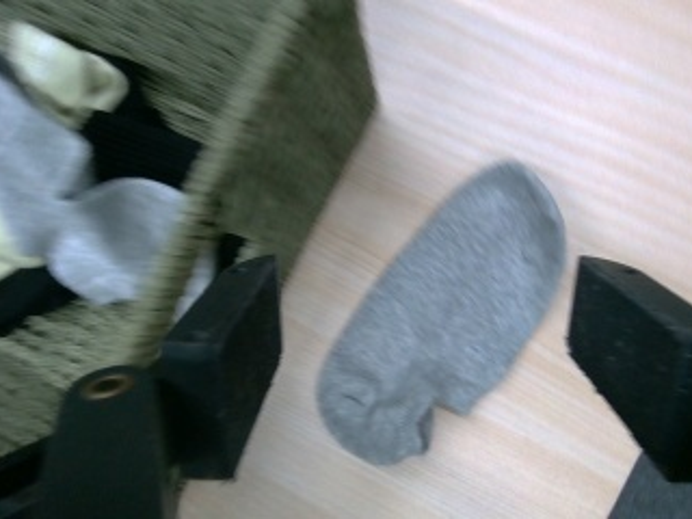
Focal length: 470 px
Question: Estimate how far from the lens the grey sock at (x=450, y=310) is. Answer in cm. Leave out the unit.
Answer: 23.1

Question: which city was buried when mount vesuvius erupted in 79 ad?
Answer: pompeii was buried by that eruption, along with nearby towns like herculaneum.

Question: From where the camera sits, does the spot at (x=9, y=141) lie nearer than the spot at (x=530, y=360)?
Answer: yes

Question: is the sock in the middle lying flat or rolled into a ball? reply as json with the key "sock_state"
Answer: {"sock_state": "flat"}

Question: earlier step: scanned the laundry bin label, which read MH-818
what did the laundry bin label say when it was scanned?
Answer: the laundry bin label read MH-818.

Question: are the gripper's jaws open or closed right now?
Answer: the gripper is open, with its two jaws well apart.

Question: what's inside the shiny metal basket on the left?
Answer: it's woven, not metal; it holds socks or similar fabric

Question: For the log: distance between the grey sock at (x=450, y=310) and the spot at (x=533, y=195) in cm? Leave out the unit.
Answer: 6.8

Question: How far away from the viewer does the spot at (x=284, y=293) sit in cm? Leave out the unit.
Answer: 24.9

